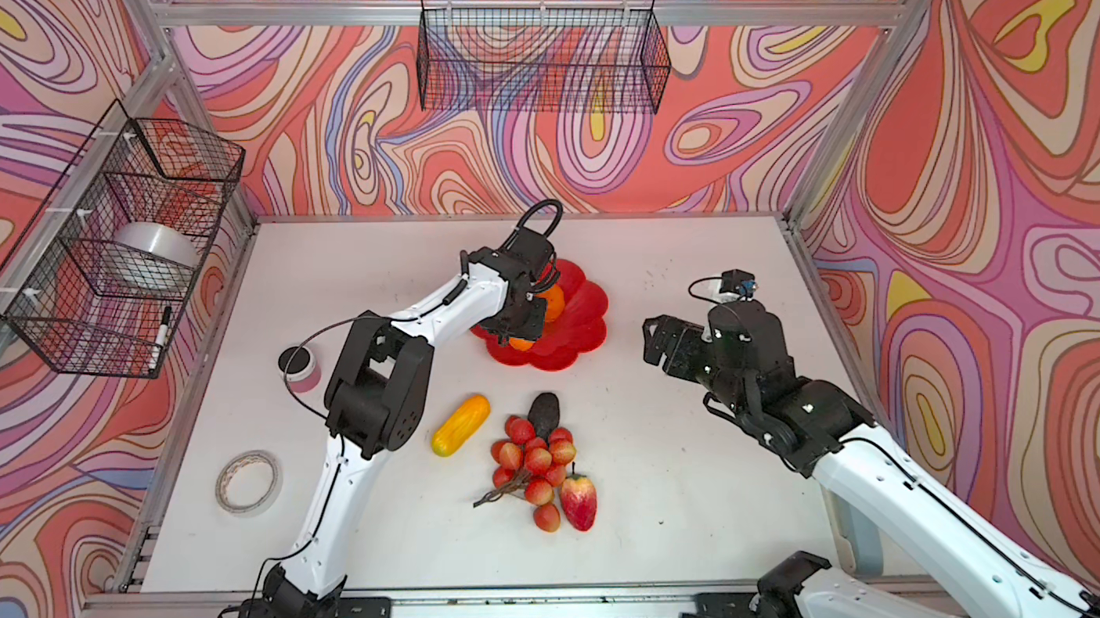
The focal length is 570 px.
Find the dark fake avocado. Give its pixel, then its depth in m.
(544, 412), 0.906 m
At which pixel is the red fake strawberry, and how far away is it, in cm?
(578, 495), 81.7 cm
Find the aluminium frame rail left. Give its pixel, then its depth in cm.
(41, 239), 68.7 cm
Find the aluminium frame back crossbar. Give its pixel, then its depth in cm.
(162, 12), 90.7 cm
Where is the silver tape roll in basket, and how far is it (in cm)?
(145, 256), 71.2 cm
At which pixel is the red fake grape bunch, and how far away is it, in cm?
(528, 465), 81.1 cm
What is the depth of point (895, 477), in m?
0.483
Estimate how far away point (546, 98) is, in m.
1.078
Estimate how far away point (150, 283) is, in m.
0.747
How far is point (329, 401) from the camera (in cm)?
61.5
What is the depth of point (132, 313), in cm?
76.2
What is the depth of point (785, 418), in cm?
54.0
